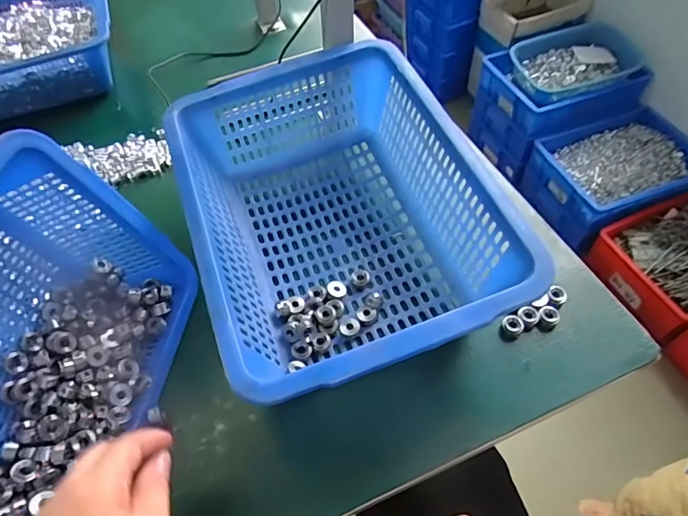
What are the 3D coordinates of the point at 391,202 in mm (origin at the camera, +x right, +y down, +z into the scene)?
(55, -65, 545)

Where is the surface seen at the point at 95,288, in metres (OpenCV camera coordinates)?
(-0.260, 0.032, 0.474)

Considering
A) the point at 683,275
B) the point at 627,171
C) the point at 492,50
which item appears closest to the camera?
the point at 683,275

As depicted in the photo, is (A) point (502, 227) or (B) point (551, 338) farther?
(B) point (551, 338)

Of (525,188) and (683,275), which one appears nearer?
(683,275)

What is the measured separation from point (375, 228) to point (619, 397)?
931 millimetres

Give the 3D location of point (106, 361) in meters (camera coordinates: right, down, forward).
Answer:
(-0.227, 0.099, 0.434)

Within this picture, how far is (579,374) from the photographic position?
43.8 cm

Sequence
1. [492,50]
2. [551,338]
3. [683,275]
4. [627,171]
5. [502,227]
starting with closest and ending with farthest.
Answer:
1. [502,227]
2. [551,338]
3. [683,275]
4. [627,171]
5. [492,50]

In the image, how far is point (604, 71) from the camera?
157.2cm

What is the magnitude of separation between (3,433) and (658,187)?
1.66m

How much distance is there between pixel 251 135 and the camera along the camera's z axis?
55.0cm

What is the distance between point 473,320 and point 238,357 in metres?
0.18

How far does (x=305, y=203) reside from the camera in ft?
1.85

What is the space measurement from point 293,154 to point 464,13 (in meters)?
1.47

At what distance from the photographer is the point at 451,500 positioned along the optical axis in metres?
0.51

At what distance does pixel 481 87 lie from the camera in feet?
5.44

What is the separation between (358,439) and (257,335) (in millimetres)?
155

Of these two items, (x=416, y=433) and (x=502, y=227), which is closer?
(x=502, y=227)

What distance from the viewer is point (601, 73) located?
5.110 feet

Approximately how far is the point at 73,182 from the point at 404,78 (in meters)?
0.34

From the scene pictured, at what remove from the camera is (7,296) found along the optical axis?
0.41 m

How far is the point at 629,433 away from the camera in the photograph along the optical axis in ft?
3.70
